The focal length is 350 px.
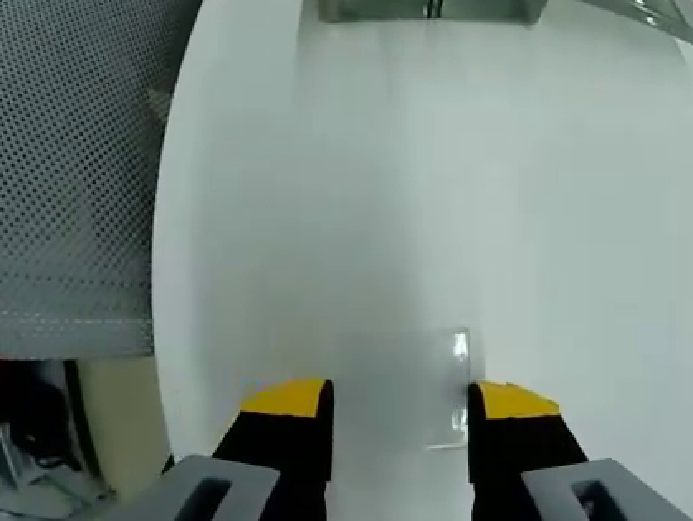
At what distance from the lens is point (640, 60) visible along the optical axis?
120 millimetres

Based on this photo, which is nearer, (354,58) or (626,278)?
(626,278)

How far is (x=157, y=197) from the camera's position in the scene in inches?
5.77

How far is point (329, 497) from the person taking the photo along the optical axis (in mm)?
123

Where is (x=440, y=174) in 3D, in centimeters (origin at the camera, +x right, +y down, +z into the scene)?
(3.6, -3.3, 13.0)

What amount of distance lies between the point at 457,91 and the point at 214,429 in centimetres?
18.0

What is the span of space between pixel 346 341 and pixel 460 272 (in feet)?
0.163

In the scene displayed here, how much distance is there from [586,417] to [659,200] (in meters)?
0.106

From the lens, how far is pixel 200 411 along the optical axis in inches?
5.28

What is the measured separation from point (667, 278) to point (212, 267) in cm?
20.3

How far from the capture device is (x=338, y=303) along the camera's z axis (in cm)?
13.0

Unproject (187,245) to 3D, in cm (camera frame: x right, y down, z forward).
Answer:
(-7.0, -0.5, 14.2)

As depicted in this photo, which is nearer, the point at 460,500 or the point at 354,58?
the point at 460,500

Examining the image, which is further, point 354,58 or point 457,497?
point 354,58

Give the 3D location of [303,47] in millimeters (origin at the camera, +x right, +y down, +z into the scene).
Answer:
(-24, -101, 145)

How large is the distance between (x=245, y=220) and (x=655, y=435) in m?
0.215

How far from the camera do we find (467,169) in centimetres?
12.8

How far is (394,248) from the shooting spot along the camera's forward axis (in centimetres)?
12.9

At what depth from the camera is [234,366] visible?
134 mm

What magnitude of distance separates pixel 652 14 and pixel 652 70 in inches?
1.55

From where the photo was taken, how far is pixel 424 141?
0.434ft
